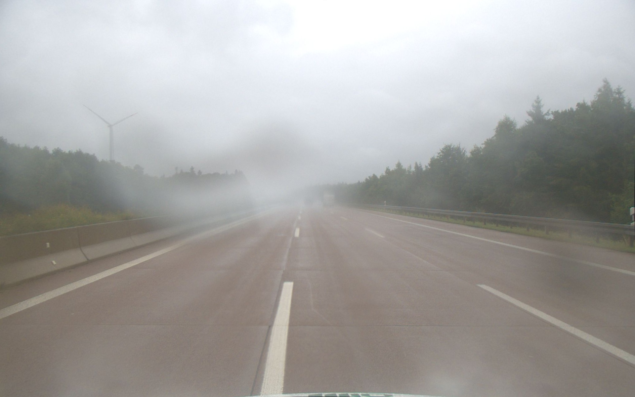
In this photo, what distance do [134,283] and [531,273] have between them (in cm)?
793

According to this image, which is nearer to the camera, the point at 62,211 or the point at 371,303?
the point at 371,303

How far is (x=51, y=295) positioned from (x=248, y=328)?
12.2ft

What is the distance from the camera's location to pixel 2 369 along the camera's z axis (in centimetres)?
480

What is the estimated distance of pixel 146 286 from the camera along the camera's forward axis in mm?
9092

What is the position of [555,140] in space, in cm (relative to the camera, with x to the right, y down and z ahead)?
(2461, -548, 5651)

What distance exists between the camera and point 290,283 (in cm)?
946

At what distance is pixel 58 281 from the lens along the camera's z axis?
951cm

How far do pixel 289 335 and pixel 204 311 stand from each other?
5.85 feet

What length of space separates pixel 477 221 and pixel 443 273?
22.5 metres

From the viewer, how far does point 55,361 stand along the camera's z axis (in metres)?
5.01

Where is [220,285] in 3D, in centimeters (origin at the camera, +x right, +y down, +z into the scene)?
(-177, 149, 925)

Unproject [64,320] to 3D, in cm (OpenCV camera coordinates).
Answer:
(-318, 147, 659)

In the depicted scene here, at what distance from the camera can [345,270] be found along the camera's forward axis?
11.2 meters

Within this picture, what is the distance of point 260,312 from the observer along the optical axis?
23.3ft

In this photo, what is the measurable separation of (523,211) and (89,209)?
173 ft

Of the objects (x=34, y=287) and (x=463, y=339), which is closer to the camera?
(x=463, y=339)

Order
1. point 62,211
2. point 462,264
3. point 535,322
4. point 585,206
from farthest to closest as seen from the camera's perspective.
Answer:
point 585,206 > point 62,211 > point 462,264 > point 535,322

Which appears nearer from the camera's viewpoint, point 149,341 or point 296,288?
point 149,341

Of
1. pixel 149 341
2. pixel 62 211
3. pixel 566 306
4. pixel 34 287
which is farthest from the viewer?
pixel 62 211

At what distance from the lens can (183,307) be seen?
7487mm

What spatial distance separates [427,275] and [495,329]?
4467 mm

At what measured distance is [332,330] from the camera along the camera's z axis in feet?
20.2
